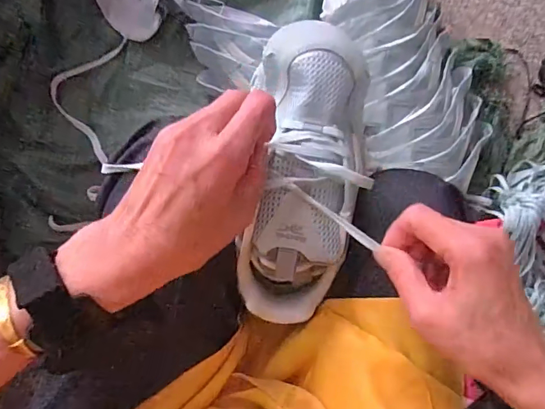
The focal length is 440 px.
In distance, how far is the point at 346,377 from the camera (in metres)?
0.331

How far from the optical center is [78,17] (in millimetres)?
739

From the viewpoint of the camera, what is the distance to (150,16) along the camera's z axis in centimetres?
75.3

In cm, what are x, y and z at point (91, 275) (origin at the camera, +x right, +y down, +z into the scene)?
(-9.9, 3.9, 26.0)

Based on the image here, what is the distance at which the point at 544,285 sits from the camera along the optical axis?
2.178 ft

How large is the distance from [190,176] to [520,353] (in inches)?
8.50

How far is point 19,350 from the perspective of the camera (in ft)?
0.814

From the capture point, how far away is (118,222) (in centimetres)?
27.6

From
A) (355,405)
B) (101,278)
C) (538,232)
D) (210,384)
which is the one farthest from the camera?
(538,232)

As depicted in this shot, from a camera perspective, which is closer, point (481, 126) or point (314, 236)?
point (314, 236)

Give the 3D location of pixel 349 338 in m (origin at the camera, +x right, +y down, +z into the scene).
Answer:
(0.060, 0.103, 0.339)

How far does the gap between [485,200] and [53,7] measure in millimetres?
735

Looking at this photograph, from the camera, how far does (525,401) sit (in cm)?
24.0

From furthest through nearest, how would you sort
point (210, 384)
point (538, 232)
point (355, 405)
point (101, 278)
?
1. point (538, 232)
2. point (210, 384)
3. point (355, 405)
4. point (101, 278)

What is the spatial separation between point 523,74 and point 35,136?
2.805ft

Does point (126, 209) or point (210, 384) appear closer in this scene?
point (126, 209)

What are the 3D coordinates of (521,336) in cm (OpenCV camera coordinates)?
(14.6, 7.7, 24.5)

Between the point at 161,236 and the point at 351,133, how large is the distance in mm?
189

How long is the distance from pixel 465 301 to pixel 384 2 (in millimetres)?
535

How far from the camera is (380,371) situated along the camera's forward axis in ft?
1.066

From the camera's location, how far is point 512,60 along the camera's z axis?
0.773 meters

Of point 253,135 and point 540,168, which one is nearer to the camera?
point 253,135

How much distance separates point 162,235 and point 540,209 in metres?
0.586
